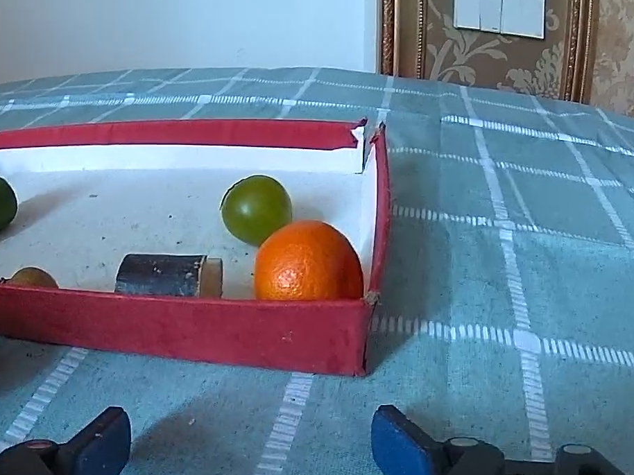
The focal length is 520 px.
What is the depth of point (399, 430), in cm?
11.7
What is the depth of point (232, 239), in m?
0.270
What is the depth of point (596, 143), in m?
0.407
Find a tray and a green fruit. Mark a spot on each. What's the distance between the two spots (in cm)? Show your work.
Tray: at (100, 192), depth ≈ 32.3 cm
Green fruit: at (254, 207), depth ≈ 24.6 cm
Difference across the image ≈ 10.2 cm
Depth difference = 32.3 - 24.6 = 7.7 cm
Distance = √(difference across the image² + depth difference²) = √(10.2² + 7.7²) = 12.8 cm
